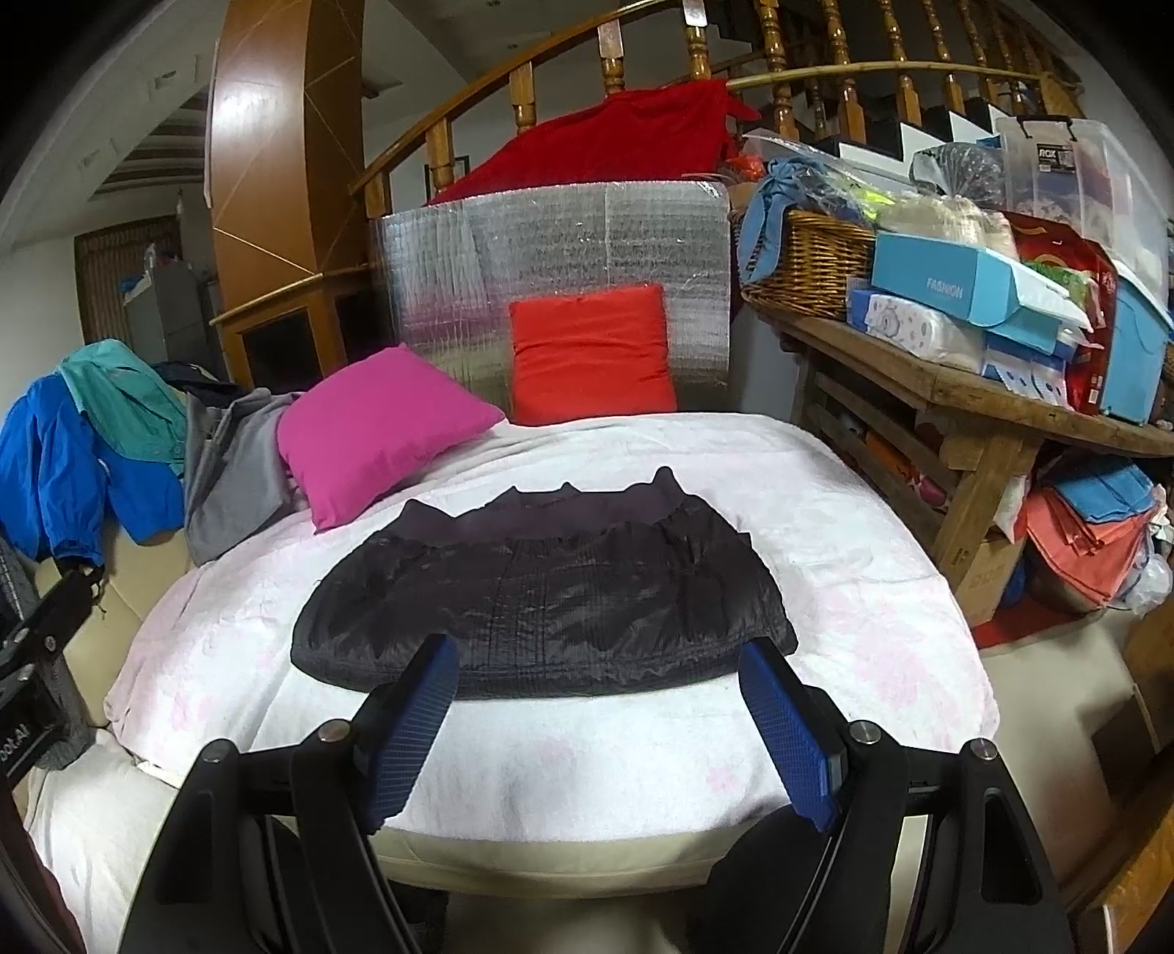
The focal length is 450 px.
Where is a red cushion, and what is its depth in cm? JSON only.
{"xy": [591, 352], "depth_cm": 107.2}
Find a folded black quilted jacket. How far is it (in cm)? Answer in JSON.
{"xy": [543, 601], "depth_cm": 42.8}
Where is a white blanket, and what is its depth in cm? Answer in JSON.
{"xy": [844, 558], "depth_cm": 54.3}
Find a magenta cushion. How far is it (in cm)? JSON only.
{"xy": [375, 433], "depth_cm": 72.4}
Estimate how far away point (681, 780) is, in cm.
34.0
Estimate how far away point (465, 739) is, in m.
0.381
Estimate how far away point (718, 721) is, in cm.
37.7
